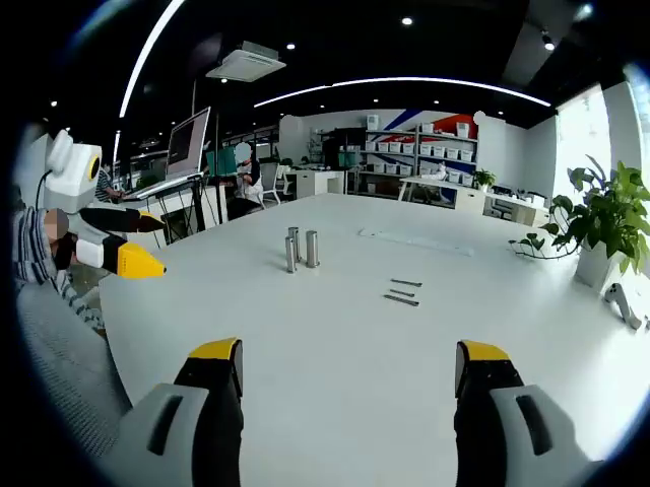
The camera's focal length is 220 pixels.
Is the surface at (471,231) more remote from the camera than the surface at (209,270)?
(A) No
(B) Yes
B
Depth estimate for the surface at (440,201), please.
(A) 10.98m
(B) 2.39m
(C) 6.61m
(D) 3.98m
D
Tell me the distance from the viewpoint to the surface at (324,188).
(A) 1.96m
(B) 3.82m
B
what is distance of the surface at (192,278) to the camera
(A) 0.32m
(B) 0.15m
A
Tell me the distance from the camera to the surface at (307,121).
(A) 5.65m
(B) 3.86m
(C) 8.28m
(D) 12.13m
A
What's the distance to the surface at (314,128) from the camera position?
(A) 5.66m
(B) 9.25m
A
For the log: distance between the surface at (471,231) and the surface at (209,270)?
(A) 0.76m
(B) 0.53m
A
